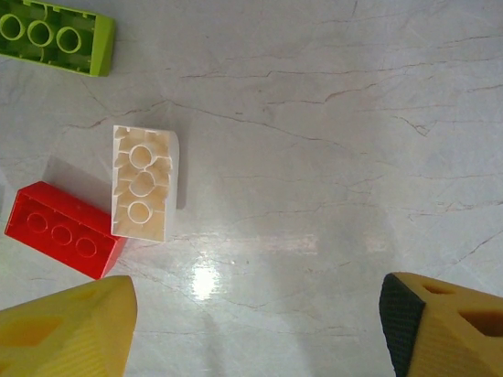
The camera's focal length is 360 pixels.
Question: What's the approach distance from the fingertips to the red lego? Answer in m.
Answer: 0.103 meters

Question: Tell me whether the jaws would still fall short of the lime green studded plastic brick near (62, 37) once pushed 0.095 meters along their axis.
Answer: Yes

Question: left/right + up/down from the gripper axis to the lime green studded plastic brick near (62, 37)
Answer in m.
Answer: Left: 0.102 meters, then up: 0.047 meters

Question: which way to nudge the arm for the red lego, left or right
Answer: Left

